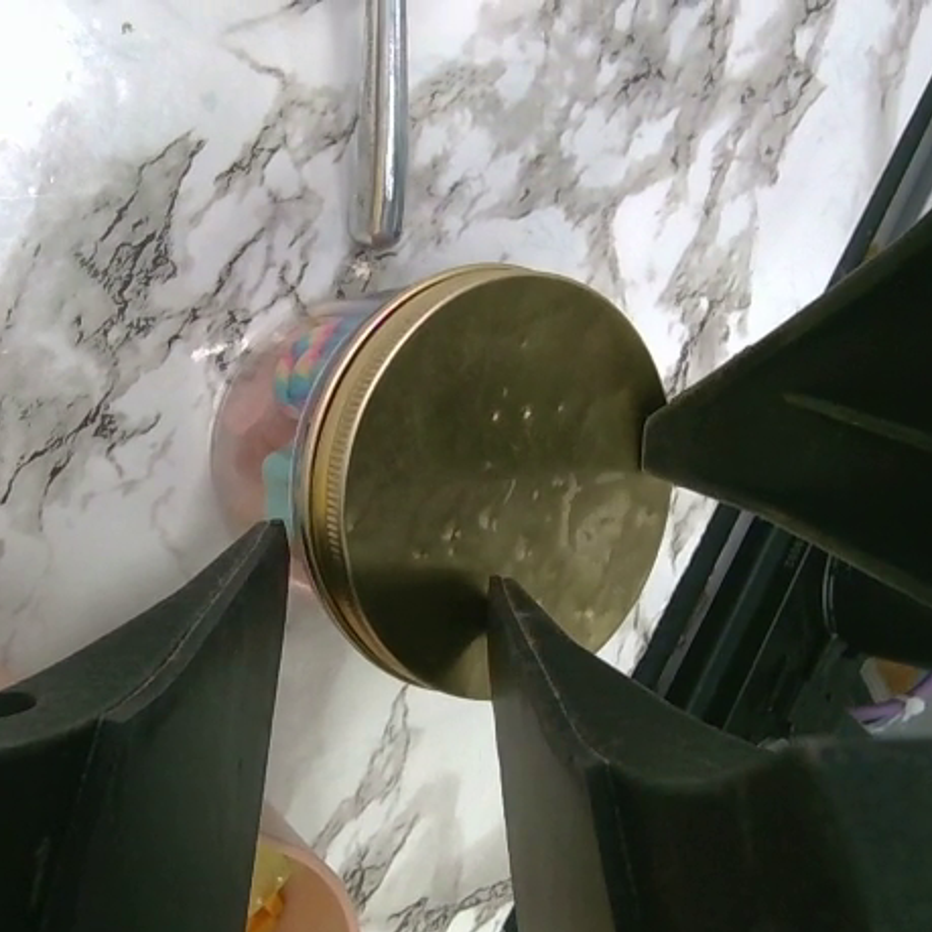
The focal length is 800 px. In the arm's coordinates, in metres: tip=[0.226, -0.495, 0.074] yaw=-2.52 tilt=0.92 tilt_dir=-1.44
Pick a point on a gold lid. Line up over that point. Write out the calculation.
Gold lid: at (470, 447)
Spot straight below the gripper: (385, 597)
Offset right in the picture ≈ 0.013 m
Offset up in the picture ≈ 0.028 m
Picture right, in the arm's axes = (cos(yaw), sin(yaw)) = (cos(-2.52), sin(-2.52)) = (-0.813, -0.582)
Picture up, in the arm's axes = (-sin(yaw), cos(yaw)) = (0.582, -0.813)
Move = offset right · picture right + offset up · picture up = 0.013 · (-0.813, -0.582) + 0.028 · (0.582, -0.813) = (0.006, -0.030) m
Goal = tip + move = (0.226, -0.495) + (0.006, -0.030) = (0.232, -0.525) m
Distance to move = √(0.006² + (-0.030)²) = 0.031 m
Lined up already (within 0.02 m)? 0.031 ≥ 0.02, so no
